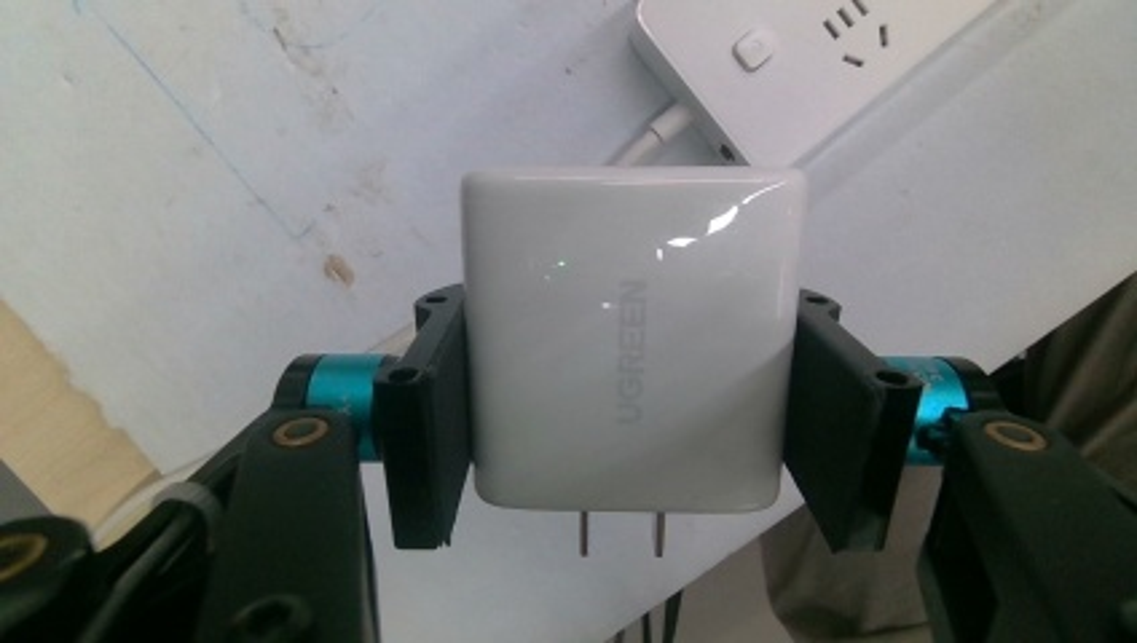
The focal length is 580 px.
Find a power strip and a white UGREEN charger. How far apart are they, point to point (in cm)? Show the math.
Power strip: pixel (776, 65), depth ≈ 21.6 cm
White UGREEN charger: pixel (634, 261), depth ≈ 8.9 cm
Offset across the image ≈ 11.0 cm
Depth offset = 21.6 - 8.9 = 12.7 cm
Total distance = √(offset across the image² + depth offset²) = √(11.0² + 12.7²) = 16.8 cm
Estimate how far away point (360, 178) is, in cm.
26.1
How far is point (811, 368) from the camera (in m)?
0.090
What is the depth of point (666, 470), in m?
0.097
